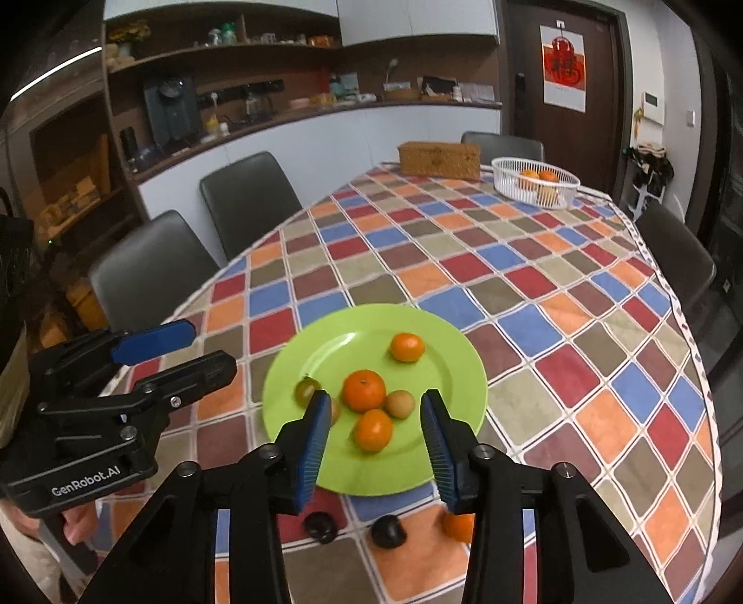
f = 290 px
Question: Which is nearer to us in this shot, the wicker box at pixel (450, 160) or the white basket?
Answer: The white basket

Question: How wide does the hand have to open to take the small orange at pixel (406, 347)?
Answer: 35 mm

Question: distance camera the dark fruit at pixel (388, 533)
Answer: 166 mm

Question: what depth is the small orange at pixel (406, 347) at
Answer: 286 mm

